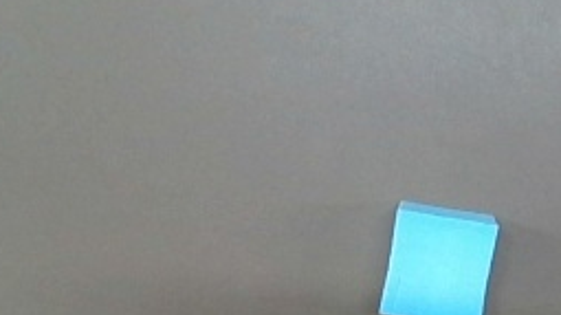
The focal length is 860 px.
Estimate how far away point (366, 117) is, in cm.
52.1
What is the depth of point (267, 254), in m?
0.539
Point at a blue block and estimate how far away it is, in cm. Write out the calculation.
Pixel: (441, 252)
Endpoints: (391, 257), (488, 274)
Span in the image = √((488 - 391)² + (274 - 257)²) = 98 px
Physical span ≈ 5.7 cm
Distance from the camera = focal length × physical span / span in the image = 860 × 5.7 / 98 = 50.0 cm
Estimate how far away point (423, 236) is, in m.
0.493
